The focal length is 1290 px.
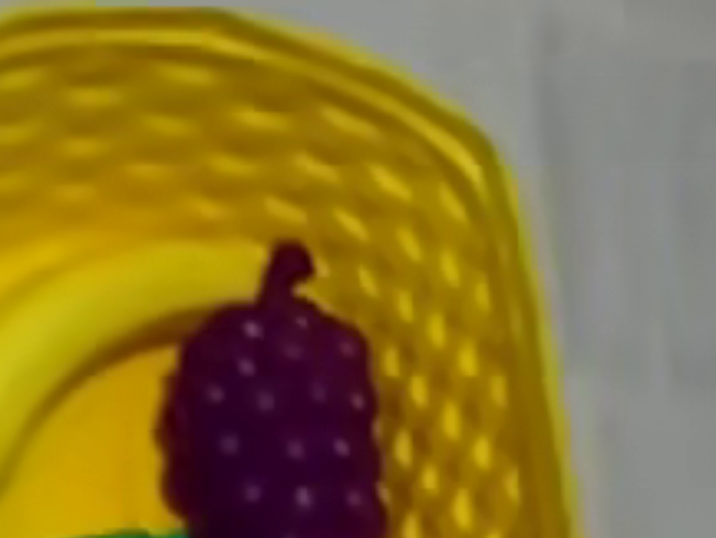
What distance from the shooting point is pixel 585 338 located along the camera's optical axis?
1.538ft

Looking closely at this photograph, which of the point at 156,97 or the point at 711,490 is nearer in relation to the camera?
the point at 156,97

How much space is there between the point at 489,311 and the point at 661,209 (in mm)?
181

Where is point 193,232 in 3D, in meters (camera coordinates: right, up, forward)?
(-0.051, 0.011, 0.398)

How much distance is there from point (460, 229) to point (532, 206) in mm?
125

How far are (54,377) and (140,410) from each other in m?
0.037

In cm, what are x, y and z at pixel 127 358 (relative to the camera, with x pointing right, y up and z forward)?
(-7.1, -2.8, 39.3)

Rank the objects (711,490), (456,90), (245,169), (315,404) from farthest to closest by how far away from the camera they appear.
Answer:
(456,90)
(711,490)
(245,169)
(315,404)

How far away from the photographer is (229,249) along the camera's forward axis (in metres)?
0.395

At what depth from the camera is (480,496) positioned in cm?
34.9

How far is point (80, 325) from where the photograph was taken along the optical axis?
365 millimetres

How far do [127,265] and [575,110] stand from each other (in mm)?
225

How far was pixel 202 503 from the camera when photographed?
354mm

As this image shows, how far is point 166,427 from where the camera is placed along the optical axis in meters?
0.375

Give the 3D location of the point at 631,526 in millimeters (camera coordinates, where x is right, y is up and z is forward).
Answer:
(97, -88, 437)

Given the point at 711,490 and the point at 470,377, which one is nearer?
the point at 470,377

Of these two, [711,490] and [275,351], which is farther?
[711,490]

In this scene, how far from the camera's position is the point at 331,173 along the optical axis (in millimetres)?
387

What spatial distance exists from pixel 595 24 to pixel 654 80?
0.117 feet

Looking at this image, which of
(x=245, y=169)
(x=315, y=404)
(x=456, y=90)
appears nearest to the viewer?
(x=315, y=404)

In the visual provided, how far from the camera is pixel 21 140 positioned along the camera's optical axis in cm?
35.1

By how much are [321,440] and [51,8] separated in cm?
13.9

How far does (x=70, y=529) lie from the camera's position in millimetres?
362
